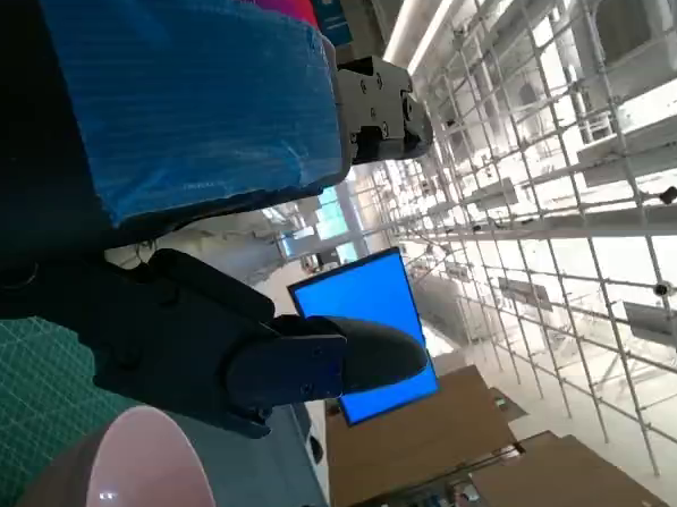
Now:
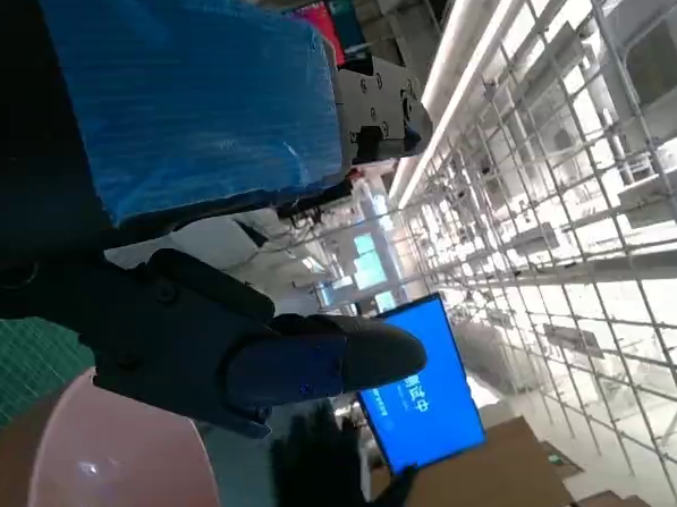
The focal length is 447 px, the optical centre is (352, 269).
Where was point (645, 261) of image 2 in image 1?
[597, 219]
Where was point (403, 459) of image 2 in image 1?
[359, 409]
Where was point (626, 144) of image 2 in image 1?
[588, 102]
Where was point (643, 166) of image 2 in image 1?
[603, 125]
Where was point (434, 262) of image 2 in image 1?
[396, 214]
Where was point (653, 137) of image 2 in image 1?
[615, 96]
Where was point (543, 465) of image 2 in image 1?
[491, 409]
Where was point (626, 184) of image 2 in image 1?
[585, 142]
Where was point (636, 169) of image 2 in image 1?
[596, 128]
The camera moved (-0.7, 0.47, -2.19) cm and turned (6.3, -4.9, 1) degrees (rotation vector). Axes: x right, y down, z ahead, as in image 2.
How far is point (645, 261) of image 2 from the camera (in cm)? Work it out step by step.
Same point in image 1: (597, 219)
Lens distortion: small
Corrected for the turn = (597, 219) rotated by (-6.3, 4.9, -1) degrees = (647, 262)
Disparity in x = 647 - 645 = 2 px, too small to triangulate
Depth by eye ≈ 324.0 cm
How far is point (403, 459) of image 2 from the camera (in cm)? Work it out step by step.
Same point in image 1: (359, 409)
Lens distortion: small
Corrected for the turn = (359, 409) rotated by (-6.3, 4.9, -1) degrees = (402, 466)
Disparity in y = 466 - 459 = 7 px, too small to triangulate
Depth by eye ≈ 143.4 cm
